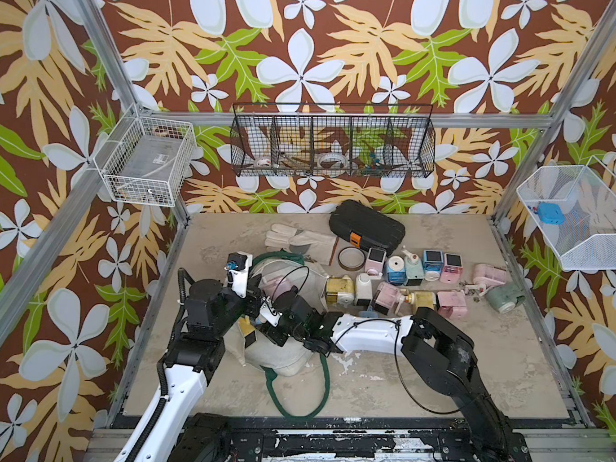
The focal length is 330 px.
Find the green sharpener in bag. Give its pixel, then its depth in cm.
(504, 297), 96.1 cm
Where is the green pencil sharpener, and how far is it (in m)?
(414, 277), 1.000 m
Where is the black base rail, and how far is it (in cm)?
(300, 442), 77.4 cm
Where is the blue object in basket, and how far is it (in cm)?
(548, 213), 87.6 cm
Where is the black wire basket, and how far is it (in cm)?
(324, 140), 99.5 cm
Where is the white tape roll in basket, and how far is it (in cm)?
(329, 160), 100.4 cm
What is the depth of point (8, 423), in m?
0.563
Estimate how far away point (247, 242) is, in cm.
116.0
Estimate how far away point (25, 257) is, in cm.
59.0
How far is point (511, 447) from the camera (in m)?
0.759
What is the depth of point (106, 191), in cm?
79.3
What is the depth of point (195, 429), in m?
0.645
